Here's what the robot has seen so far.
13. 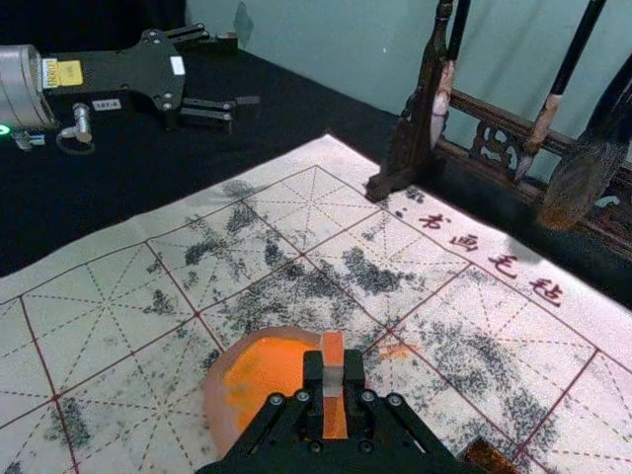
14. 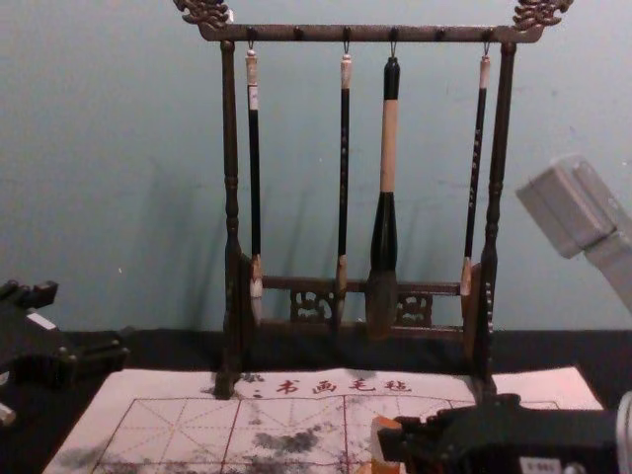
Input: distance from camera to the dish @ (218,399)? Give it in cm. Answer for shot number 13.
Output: Approximately 22.8 cm.
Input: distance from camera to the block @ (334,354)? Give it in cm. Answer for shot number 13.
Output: Approximately 14.8 cm.
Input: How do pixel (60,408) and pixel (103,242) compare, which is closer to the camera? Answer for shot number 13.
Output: Pixel (60,408).
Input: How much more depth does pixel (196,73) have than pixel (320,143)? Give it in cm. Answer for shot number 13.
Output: Approximately 17.2 cm.
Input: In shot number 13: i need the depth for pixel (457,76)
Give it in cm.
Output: Approximately 42.9 cm.
